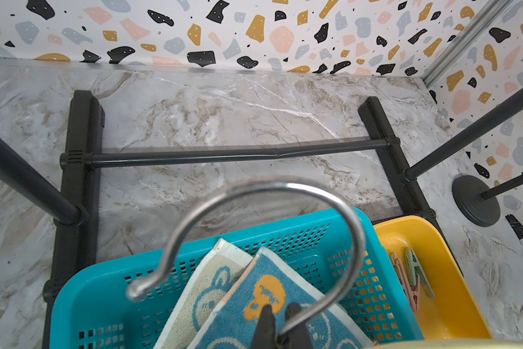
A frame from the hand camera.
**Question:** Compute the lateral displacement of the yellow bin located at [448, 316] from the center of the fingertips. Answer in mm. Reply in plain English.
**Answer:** Close to 278 mm right.

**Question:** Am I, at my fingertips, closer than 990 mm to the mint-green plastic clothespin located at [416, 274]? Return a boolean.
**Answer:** true

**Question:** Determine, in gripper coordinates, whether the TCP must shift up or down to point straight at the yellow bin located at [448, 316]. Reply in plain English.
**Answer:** In the end effector's frame, the vertical direction toward the yellow bin located at [448, 316] is down.

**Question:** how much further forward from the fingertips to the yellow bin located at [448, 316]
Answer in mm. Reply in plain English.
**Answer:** The yellow bin located at [448, 316]: 203 mm.

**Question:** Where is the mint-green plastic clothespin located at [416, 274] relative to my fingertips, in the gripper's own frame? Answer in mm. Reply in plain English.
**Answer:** It's 242 mm right, 252 mm down and 254 mm forward.

